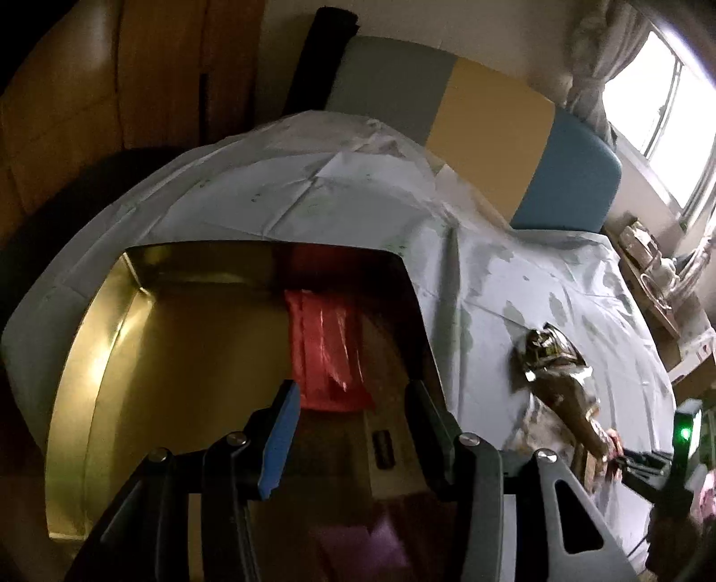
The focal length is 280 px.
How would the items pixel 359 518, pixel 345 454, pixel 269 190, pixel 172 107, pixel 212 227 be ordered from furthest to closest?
pixel 172 107, pixel 269 190, pixel 212 227, pixel 345 454, pixel 359 518

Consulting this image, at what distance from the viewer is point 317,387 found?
0.188 meters

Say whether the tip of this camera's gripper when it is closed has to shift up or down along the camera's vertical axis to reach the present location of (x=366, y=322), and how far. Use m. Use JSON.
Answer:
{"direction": "up", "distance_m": 0.026}

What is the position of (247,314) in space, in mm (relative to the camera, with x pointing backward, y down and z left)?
(-235, 2, 93)

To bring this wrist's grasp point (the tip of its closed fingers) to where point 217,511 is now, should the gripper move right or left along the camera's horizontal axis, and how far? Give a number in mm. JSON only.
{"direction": "left", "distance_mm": 31}

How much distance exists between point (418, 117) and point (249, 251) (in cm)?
81.7

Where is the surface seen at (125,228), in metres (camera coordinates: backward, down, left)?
(-0.278, -0.118, 0.319)

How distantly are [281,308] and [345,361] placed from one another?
0.268 ft

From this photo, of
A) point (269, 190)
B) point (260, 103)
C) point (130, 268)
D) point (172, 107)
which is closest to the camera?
point (130, 268)

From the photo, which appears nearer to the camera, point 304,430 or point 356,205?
point 304,430

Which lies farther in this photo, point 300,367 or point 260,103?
point 260,103

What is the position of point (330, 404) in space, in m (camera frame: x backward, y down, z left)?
(-0.184, 0.064, 0.015)

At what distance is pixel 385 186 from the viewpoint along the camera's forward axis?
18.30 inches

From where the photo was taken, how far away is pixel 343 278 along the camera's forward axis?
253mm

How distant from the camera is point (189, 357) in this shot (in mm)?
200

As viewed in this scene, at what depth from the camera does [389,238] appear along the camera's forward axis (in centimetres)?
34.2

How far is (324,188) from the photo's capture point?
1.276 feet

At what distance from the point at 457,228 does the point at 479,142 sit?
1.867ft

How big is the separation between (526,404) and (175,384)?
0.333 metres

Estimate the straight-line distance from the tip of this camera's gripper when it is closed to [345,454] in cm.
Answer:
7.8

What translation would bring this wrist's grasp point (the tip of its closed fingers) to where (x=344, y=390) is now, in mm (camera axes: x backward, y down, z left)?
(-61, 21, 5)

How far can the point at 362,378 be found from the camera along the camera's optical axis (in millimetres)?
204

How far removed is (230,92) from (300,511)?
4.545ft

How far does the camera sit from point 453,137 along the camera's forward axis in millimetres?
719

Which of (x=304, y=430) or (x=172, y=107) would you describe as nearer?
(x=304, y=430)

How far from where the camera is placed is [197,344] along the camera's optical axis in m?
0.208

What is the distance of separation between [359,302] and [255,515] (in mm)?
193
